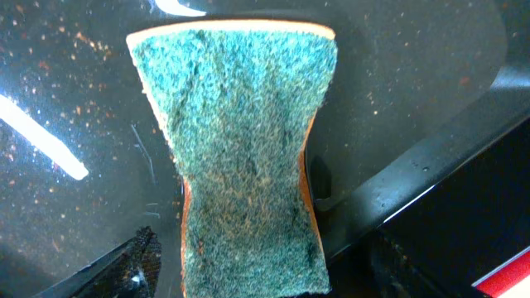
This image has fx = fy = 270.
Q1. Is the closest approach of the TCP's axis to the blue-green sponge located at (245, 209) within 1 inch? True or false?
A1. true

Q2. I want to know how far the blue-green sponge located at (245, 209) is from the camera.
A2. approx. 3.6 inches

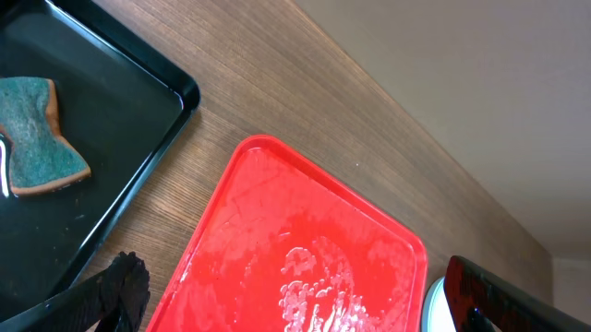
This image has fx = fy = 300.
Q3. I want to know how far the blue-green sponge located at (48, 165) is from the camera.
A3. approx. 9.5 inches

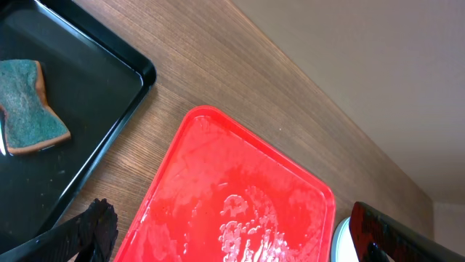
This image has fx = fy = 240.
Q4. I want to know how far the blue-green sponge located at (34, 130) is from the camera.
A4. approx. 9.4 inches

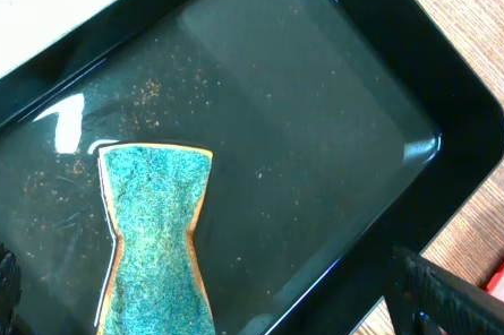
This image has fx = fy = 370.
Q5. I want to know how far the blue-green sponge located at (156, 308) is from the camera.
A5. approx. 6.3 inches

